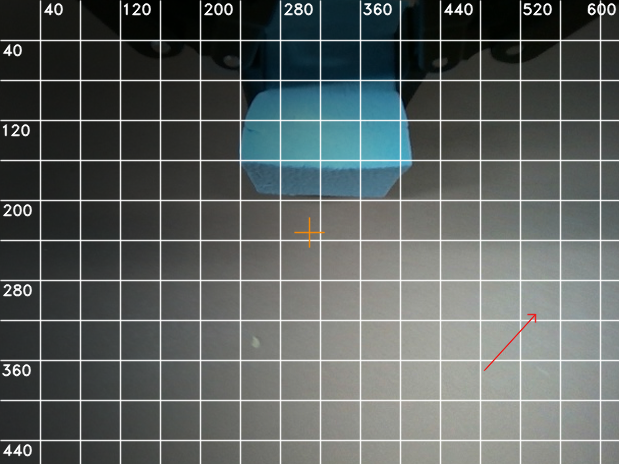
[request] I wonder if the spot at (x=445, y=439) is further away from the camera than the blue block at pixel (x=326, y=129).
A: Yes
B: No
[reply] A
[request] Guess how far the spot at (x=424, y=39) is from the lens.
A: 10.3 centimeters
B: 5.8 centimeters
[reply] A
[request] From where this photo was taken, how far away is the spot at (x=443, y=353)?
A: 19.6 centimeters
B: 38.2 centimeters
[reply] A
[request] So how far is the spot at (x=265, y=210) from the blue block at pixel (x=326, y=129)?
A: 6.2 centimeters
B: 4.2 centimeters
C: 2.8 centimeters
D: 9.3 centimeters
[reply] D
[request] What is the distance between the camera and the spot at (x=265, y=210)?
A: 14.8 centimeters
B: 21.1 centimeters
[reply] B
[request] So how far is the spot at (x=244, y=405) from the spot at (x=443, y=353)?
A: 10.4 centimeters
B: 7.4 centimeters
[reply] A
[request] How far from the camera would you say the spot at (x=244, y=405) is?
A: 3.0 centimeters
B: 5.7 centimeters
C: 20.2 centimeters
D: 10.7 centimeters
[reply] C
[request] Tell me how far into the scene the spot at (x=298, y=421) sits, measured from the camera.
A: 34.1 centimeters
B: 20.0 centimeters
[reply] B
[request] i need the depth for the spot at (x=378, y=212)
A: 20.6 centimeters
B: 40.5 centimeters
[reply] A
